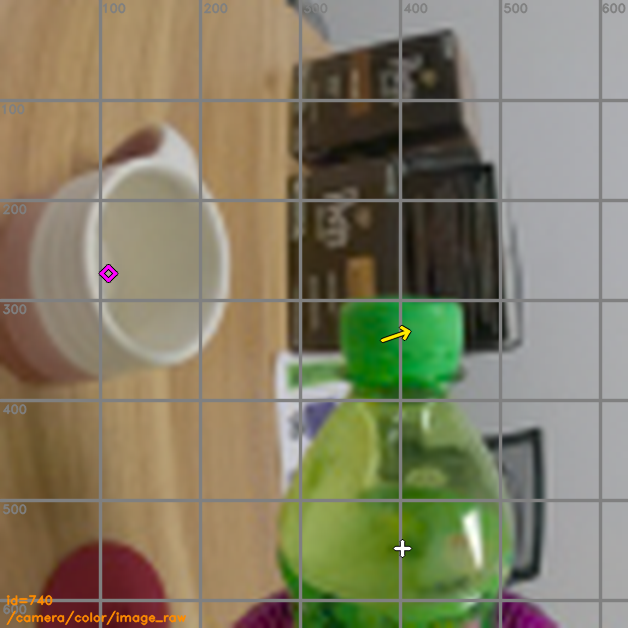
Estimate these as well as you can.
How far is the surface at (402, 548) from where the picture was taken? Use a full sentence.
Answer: In this image, the depth of the surface at (402, 548) is roughly 8.5 cm.
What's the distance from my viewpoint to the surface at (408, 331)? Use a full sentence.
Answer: The surface at (408, 331) has a depth from the camera of 9.6 cm.
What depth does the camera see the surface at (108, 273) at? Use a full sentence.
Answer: The surface at (108, 273) lies at roughly 22.8 cm from the camera.
